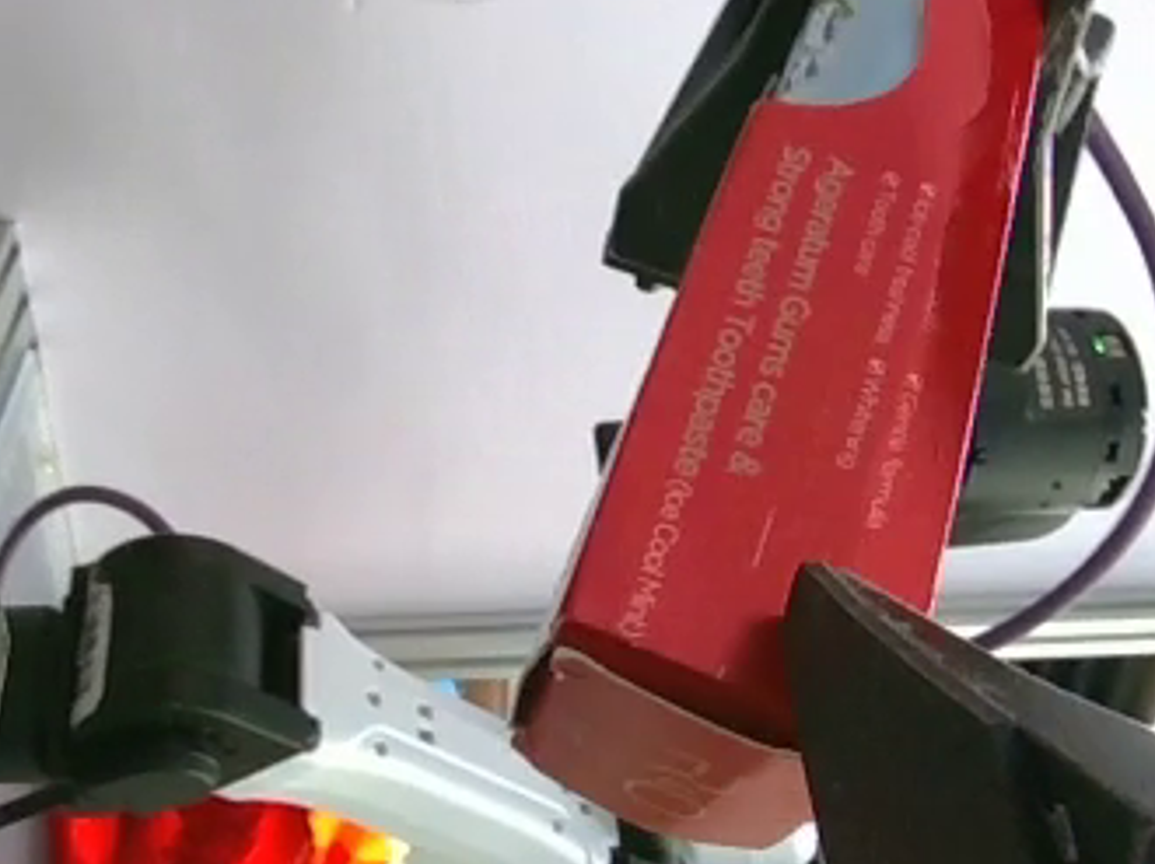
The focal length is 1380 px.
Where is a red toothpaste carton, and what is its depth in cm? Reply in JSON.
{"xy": [792, 435], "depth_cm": 16.3}
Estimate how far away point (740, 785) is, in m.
0.16
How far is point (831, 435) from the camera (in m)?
0.16
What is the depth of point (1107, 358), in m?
0.36
